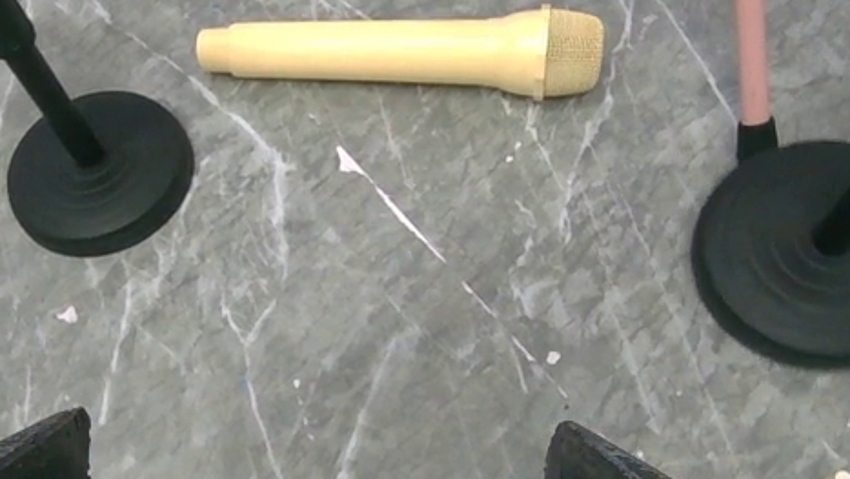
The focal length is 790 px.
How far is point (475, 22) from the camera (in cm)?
43.4
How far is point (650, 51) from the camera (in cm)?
46.0
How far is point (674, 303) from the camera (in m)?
0.393
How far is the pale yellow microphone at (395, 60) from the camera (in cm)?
45.8
